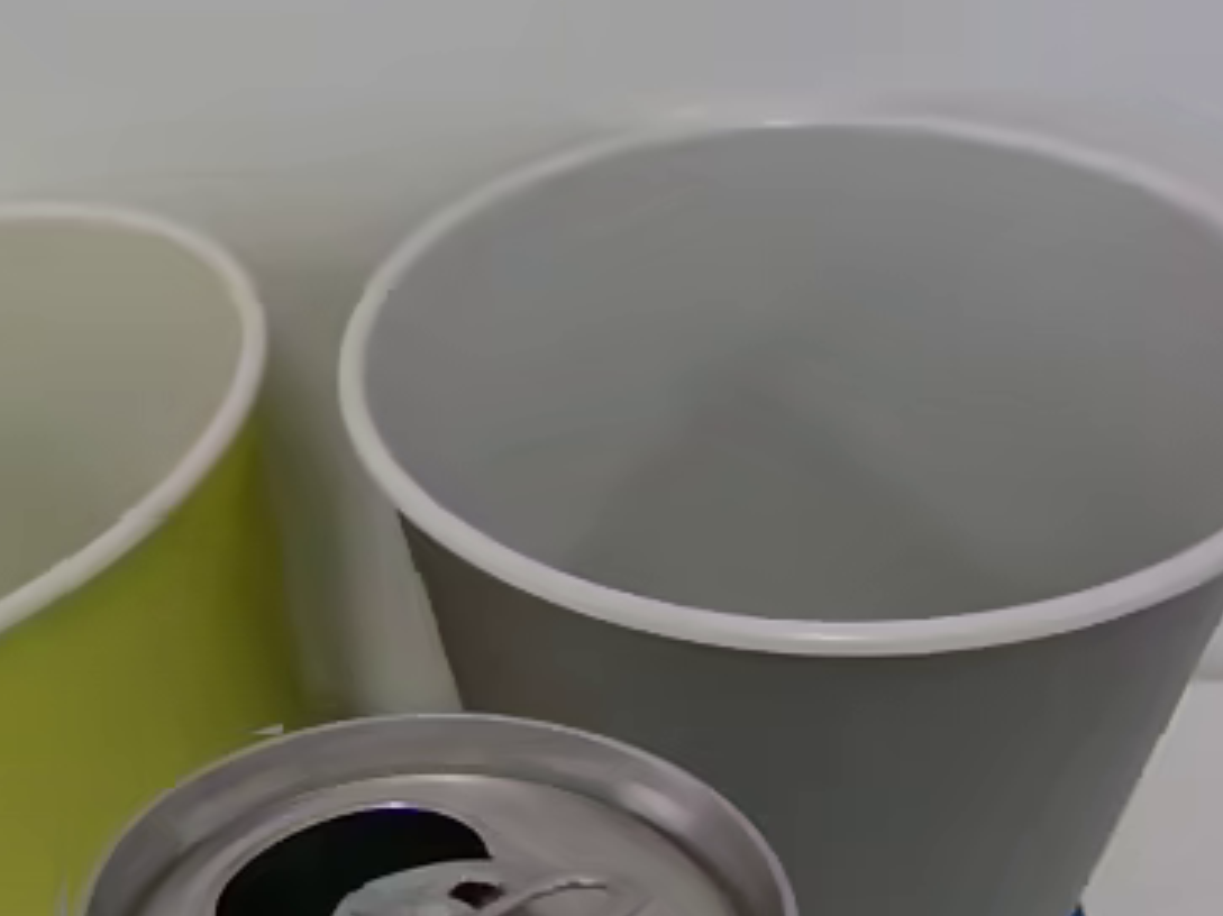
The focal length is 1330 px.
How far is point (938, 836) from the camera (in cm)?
26.4
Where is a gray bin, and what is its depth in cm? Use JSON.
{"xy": [924, 513], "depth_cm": 40.8}
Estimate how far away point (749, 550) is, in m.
0.438
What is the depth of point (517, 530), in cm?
38.6
